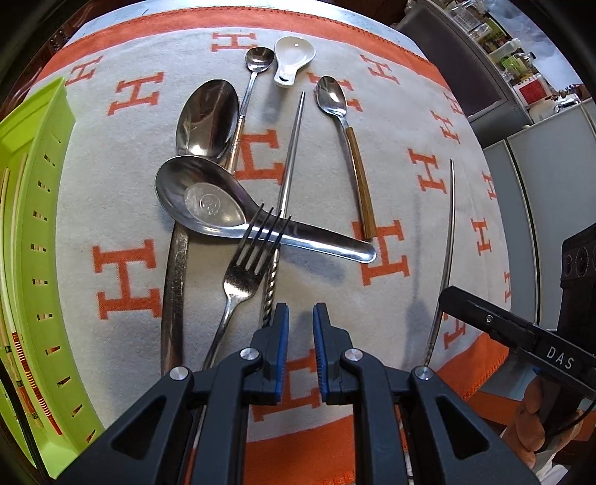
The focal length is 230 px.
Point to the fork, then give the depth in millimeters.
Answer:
(242, 276), 129 millimeters

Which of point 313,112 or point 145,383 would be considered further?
point 313,112

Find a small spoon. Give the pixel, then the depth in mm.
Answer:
(257, 63), 146 mm

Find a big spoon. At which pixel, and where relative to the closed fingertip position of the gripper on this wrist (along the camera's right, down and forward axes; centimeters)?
[209, 119], offset (-5.3, -11.7, -1.4)

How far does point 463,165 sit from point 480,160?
3.11 inches

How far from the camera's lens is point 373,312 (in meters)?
0.15

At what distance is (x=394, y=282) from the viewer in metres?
0.16

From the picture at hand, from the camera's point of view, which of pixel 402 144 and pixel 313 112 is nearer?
pixel 313 112

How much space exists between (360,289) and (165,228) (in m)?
0.13

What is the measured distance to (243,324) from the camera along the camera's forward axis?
126mm

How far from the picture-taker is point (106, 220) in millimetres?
106

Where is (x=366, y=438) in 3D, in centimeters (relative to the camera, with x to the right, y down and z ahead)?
(1.8, 4.8, 4.3)

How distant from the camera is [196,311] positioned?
119 mm

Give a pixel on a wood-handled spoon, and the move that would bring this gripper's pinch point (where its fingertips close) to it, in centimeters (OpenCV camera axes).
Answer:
(350, 137), offset (4.1, -12.2, 2.3)

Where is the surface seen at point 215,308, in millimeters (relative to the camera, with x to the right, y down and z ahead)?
(-46, 31, 123)

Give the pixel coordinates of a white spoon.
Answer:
(292, 60)

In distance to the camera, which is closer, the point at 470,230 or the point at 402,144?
the point at 402,144

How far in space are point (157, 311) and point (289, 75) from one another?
7.01 inches

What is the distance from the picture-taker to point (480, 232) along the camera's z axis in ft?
0.71

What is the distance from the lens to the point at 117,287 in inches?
4.12

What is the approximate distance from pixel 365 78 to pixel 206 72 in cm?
16.5

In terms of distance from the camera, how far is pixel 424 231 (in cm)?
17.9

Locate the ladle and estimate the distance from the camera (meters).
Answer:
(209, 202), 0.120 meters
